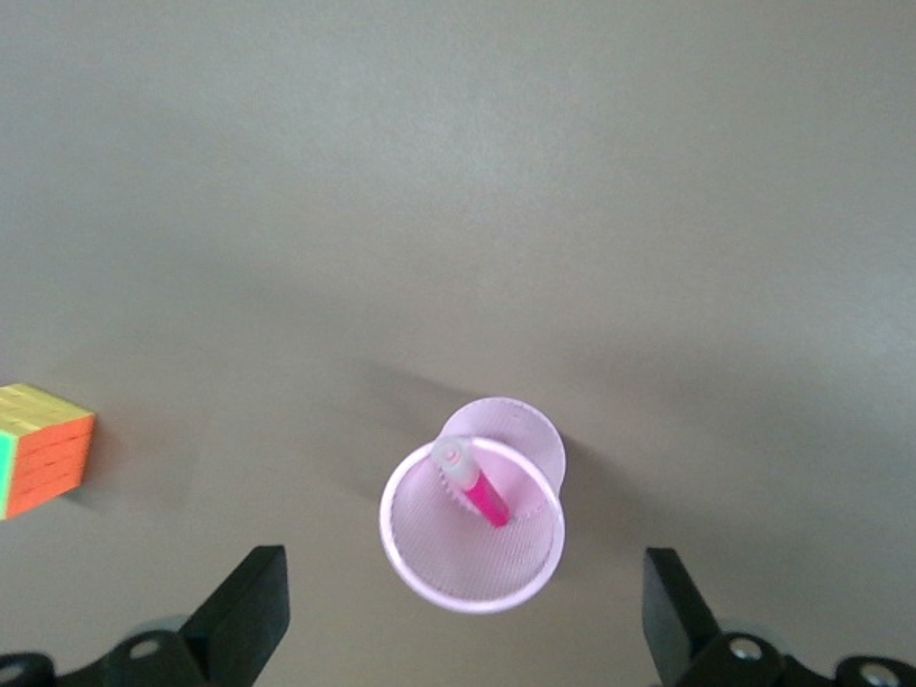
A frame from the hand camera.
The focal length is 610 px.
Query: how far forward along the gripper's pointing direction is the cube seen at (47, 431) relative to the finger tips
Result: 22.3 cm
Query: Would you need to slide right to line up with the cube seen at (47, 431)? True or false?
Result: false
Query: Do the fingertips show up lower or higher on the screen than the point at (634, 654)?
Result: higher
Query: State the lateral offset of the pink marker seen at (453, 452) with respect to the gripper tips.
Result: left by 1.3 cm
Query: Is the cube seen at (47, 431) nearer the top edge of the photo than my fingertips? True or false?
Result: true
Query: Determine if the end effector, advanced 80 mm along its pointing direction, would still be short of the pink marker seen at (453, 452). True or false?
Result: true
